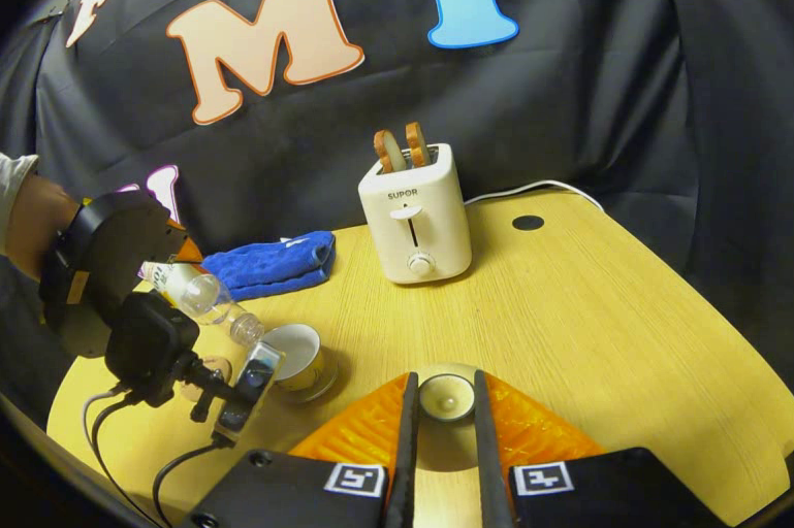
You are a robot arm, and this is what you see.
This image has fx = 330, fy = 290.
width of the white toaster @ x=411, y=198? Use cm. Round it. I'd say 12cm.
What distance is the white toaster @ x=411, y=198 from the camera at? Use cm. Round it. The depth is 39cm.
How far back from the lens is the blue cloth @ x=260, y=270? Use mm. About 516mm.
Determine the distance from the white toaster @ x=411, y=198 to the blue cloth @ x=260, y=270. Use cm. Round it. Somewhere around 34cm.
